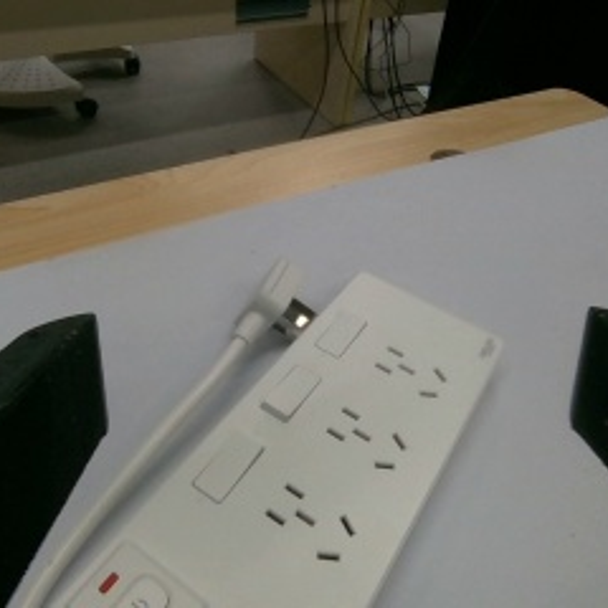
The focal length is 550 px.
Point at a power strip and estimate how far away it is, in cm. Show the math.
Location: (272, 525)
Edge pixels: (224, 420), (386, 569)
Apparent span = sqrt((386 - 224)^2 + (569 - 420)^2) = 220 px
Real span: about 8.4 cm
Distance from the camera = focal length * real span / apparent span = 550 * 8.4 / 220 = 21.0 cm
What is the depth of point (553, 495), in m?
0.25
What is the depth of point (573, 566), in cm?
22.4
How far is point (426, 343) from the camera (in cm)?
27.0
